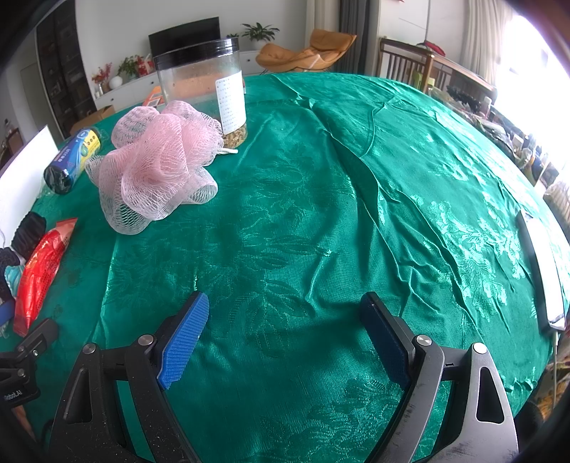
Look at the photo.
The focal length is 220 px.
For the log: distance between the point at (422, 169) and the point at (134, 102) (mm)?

3056 mm

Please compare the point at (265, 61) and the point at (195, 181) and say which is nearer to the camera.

The point at (195, 181)

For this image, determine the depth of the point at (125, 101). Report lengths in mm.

1833 mm

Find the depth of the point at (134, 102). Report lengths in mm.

1888 mm

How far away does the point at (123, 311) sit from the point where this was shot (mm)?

110 mm

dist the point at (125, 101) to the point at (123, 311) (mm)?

3070 mm

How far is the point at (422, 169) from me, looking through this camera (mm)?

194 mm

